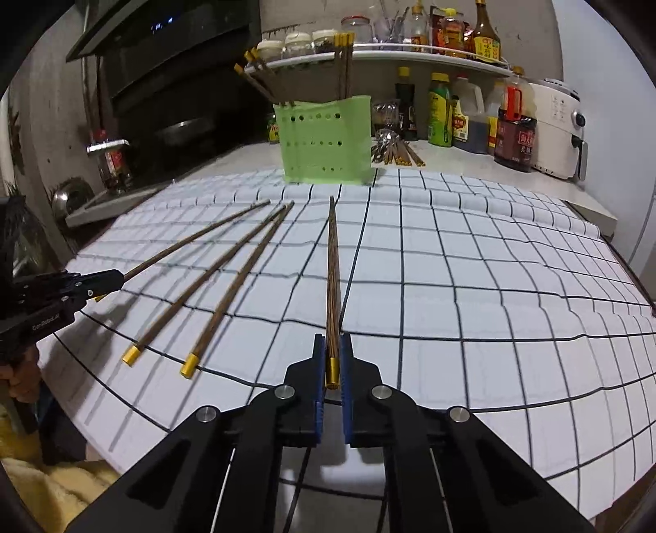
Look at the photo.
Verify: the surface at 373,339 has smaller depth from the camera than the pale green perforated utensil holder seen at 323,139.
Answer: Yes.
From where the camera stands, is the surface at 334,392 or the surface at 384,186 closer?
Answer: The surface at 334,392.
Estimate how far from the lens the surface at 302,111 is.
Answer: 30.1 centimeters.
Let me know the depth of the surface at 382,413.
Answer: 7.0 centimeters.
